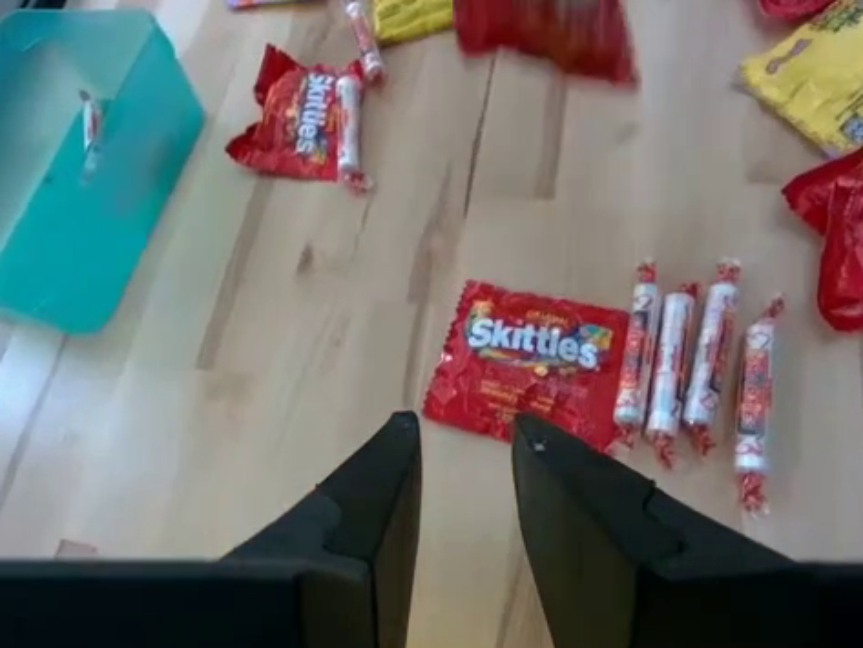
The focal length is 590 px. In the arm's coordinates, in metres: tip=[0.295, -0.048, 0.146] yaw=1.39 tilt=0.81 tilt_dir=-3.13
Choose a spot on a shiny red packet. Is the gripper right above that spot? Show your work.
Shiny red packet: at (289, 145)
Spot straight below the gripper: (513, 533)
Gap right in the picture ~ -0.114 m
Gap up in the picture ~ 0.217 m
Picture right, in the arm's axes = (cos(yaw), sin(yaw)) = (cos(1.39), sin(1.39)) = (0.180, 0.984)
Picture up, in the arm's axes = (-sin(yaw), cos(yaw)) = (-0.984, 0.180)
Move = gap right * picture right + gap up * picture up = -0.114 * (0.180, 0.984) + 0.217 * (-0.984, 0.180) = (-0.234, -0.073) m
Target = tip + move = (0.295, -0.048) + (-0.234, -0.073) = (0.061, -0.121) m
Length of the move = sqrt((-0.234)**2 + (-0.073)**2) = 0.245 m
Lined up (within 0.02 m)? 0.245 >= 0.02, so no
